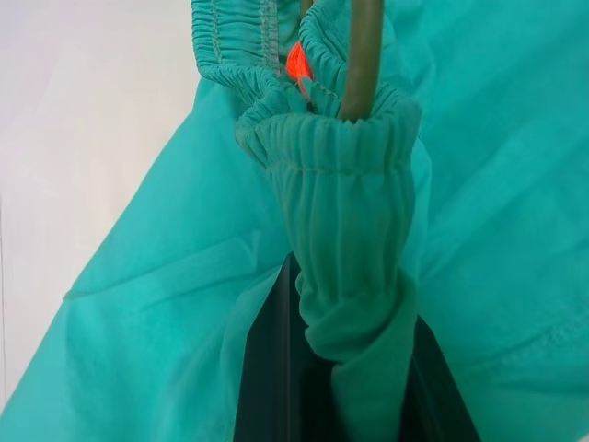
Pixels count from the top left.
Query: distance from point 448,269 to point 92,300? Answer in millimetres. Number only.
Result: 125
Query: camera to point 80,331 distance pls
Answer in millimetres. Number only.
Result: 135
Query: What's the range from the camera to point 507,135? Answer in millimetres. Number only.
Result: 118
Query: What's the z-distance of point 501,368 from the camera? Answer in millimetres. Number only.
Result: 97
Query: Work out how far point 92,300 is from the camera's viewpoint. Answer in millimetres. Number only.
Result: 136
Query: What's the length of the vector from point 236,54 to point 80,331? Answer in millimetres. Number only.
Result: 114
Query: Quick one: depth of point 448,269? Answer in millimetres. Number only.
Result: 101
